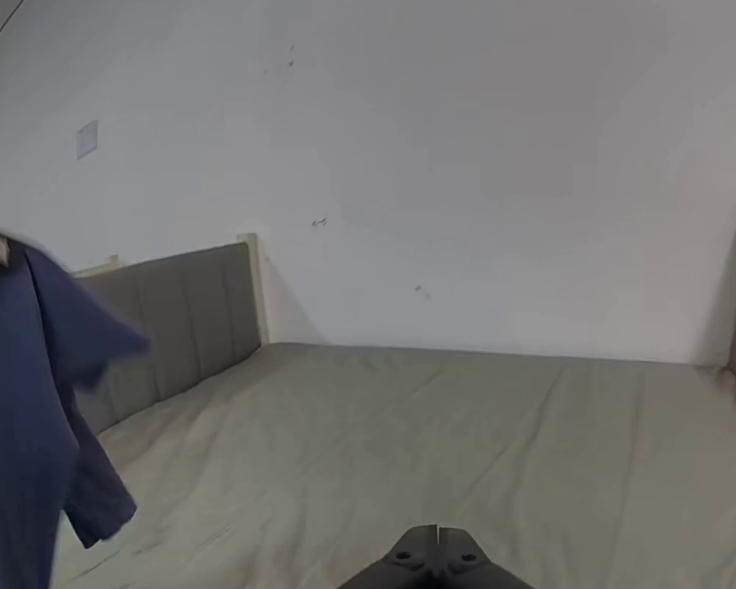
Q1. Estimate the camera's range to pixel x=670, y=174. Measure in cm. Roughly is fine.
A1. 86 centimetres

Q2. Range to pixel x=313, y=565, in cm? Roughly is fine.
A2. 42 centimetres

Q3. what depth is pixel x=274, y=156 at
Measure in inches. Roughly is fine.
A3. 53 inches

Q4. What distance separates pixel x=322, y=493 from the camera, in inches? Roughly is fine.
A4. 22 inches

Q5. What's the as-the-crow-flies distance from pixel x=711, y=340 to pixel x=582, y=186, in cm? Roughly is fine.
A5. 57 centimetres

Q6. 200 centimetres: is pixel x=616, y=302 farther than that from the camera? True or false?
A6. False

